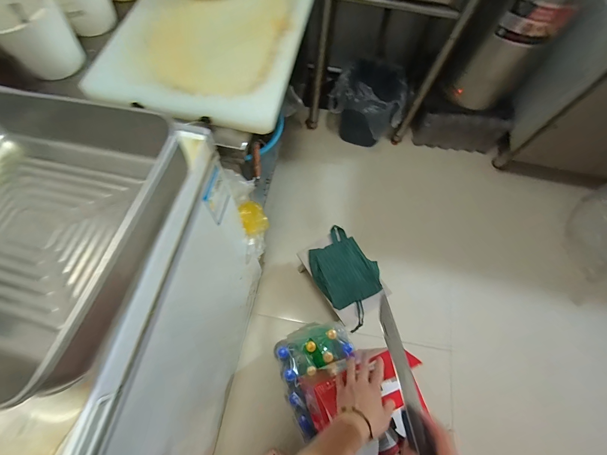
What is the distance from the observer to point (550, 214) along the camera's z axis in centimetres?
123.2

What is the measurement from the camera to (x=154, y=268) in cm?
33.0

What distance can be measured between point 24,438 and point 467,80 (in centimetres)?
144.9

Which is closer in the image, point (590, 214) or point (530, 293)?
point (590, 214)

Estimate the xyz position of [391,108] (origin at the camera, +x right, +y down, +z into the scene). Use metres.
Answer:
(0.354, -0.478, 1.153)

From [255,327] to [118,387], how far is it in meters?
0.76

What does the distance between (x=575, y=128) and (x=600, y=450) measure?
134.3 centimetres

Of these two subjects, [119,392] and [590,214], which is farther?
[590,214]

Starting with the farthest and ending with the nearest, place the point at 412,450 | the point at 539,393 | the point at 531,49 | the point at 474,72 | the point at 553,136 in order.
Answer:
the point at 539,393
the point at 553,136
the point at 474,72
the point at 531,49
the point at 412,450

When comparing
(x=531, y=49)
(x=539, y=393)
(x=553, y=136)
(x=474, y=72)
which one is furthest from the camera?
(x=539, y=393)

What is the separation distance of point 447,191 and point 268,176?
87.1cm

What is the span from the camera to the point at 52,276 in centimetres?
27.0

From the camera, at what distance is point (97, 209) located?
0.30 meters

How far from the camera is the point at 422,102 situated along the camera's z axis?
122.1 centimetres

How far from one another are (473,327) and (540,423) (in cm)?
47.5

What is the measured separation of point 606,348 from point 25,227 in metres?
1.90

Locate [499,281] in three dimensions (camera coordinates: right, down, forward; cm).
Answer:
(92.7, 25.4, 135.6)

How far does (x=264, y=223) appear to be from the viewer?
76.4 centimetres

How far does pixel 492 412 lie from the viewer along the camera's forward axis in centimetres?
136.9

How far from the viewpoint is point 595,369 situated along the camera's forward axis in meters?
1.24

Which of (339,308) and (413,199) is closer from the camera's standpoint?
(339,308)

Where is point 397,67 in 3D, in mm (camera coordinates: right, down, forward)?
(387, -659, 1181)

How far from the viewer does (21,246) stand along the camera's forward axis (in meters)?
0.29
